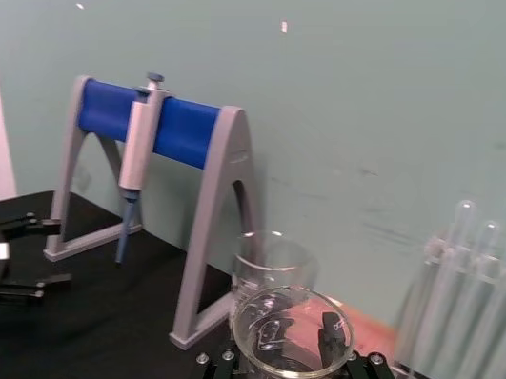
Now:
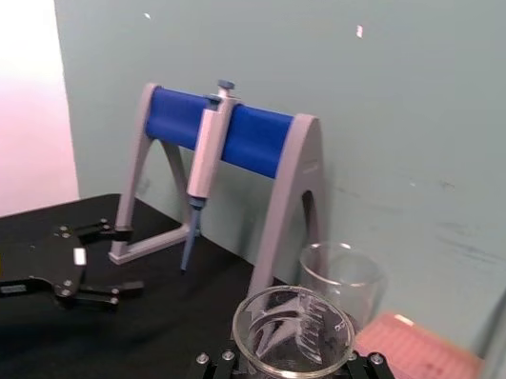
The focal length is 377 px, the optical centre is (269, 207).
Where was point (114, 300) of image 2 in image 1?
[40, 293]
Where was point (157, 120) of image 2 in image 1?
[89, 113]
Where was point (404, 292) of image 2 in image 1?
[333, 275]
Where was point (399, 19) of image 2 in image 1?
[318, 17]
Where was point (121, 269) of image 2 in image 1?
[56, 265]
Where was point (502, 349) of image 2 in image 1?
[417, 321]
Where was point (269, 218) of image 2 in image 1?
[199, 208]
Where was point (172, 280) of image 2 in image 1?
[111, 274]
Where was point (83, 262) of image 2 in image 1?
[5, 256]
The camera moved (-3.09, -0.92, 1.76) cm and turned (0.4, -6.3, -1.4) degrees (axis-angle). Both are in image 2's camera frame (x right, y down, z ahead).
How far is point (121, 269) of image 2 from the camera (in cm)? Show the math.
Match in image 1: (56, 265)
Lens distortion: small
Without the rotation = (56, 265) rotated by (-0.4, 6.3, 1.4) degrees = (106, 260)
Shift in x = 106 - 121 = -15 px
Pixels from centre = 106 - 269 = -163 px
Depth = (focal length * move right - pixels from centre * move ahead) / shift = (377 * (-3.09) - (-163) * 1.76) / (-15) = (-1164.93 - (-286.88)) / (-15) = -878.05 / (-15) = 58.5 cm
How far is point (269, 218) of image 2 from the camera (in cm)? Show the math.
Match in image 1: (199, 208)
Lens distortion: small
Without the rotation = (199, 208) rotated by (-0.4, 6.3, 1.4) degrees = (241, 209)
Shift in x = 241 - 269 = -28 px
Pixels from centre = 241 - 269 = -28 px
Depth = (focal length * move right - pixels from centre * move ahead) / shift = (377 * (-3.09) - (-28) * 1.76) / (-28) = (-1164.93 - (-49.28)) / (-28) = -1115.65 / (-28) = 39.8 cm
